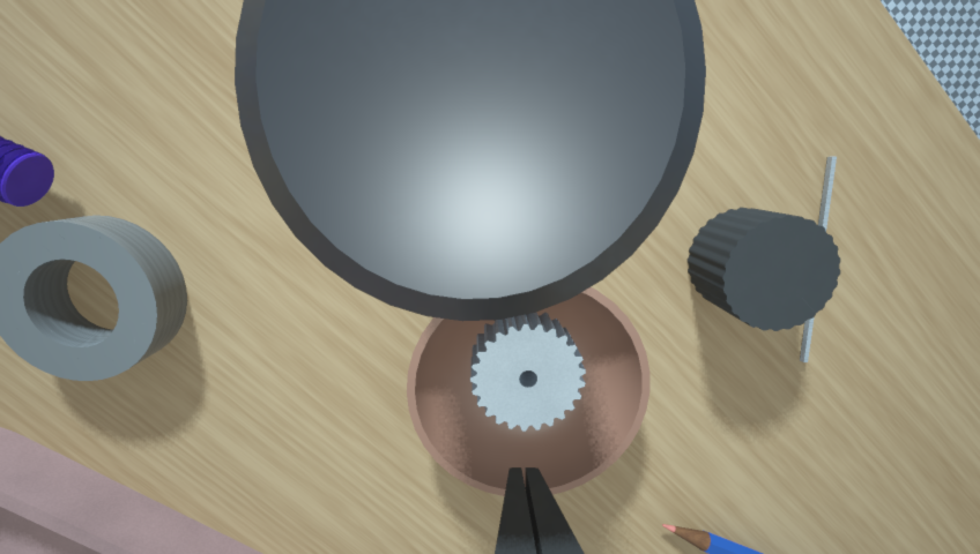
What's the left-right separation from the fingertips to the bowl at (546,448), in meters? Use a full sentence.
The lateral move that lines the hand up with the bowl is 0.015 m right.
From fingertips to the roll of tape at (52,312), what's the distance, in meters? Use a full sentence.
Distance from the claw tips to the roll of tape is estimated at 0.182 m.
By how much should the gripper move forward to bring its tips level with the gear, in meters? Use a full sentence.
Along where the gripper points, the separation between its tips and the gear is 0.051 m.
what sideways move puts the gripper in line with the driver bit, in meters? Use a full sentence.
The horizontal offset in the image from the tool tip to the driver bit is 0.119 m right.
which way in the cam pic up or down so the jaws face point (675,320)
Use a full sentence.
From the wrist cam's viewpoint, getting the tool on point (675,320) means going up.
